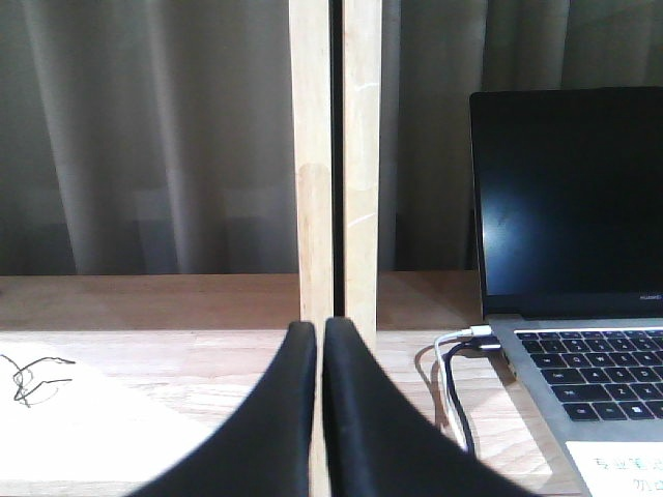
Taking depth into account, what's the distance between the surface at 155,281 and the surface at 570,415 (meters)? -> roughly 0.460 meters
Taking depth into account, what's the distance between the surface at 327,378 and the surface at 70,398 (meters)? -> roughly 0.387 meters
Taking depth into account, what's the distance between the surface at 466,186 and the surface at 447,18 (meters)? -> roughly 0.193 meters
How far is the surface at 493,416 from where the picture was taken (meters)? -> Maybe 0.372 meters.
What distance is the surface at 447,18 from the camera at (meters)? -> Its depth is about 0.569 meters.
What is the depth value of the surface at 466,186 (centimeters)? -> 62.1 centimeters from the camera.
